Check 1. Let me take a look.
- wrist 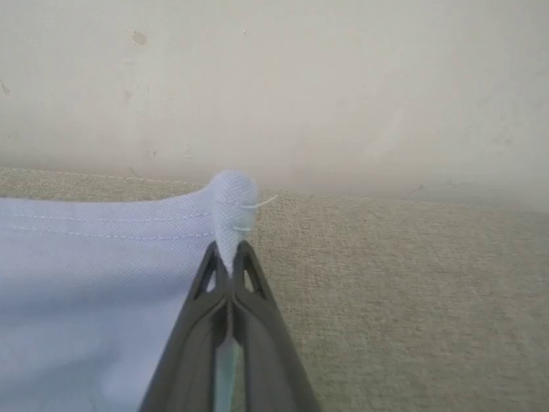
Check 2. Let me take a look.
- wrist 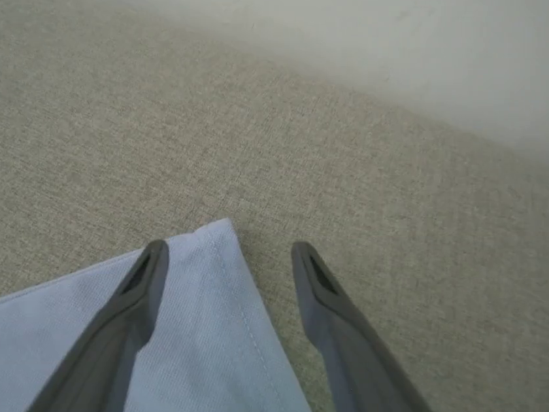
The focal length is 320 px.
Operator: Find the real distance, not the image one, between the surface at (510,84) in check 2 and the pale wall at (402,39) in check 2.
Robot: 9.6cm
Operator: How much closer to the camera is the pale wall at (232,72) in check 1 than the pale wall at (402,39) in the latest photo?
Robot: 5.3cm
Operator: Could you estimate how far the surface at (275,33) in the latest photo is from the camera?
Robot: 32.7cm
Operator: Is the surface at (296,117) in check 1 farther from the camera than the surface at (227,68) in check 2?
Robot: yes
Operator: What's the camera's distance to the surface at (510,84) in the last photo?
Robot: 28.9cm
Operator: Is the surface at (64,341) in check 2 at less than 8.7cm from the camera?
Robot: no
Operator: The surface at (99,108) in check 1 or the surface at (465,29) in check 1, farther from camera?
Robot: the surface at (99,108) in check 1
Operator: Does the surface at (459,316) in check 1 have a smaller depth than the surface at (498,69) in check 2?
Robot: yes
